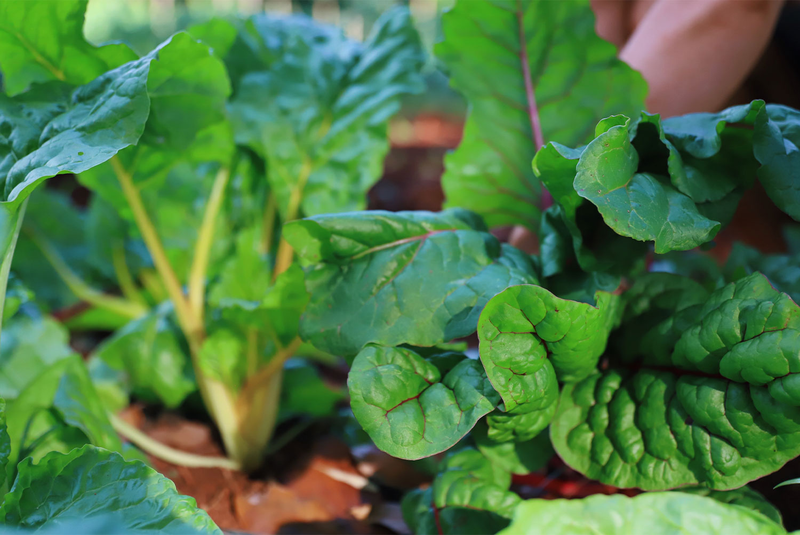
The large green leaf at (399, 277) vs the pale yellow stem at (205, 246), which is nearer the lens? the large green leaf
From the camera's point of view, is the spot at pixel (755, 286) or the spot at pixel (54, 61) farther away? the spot at pixel (54, 61)
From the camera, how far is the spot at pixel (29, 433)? 41.4 cm
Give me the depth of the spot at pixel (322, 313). 38.7 cm
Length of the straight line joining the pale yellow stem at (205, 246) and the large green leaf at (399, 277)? 21.7 cm
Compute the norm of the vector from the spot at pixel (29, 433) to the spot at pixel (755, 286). 38.9 cm
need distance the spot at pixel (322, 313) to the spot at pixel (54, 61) 20.6 cm
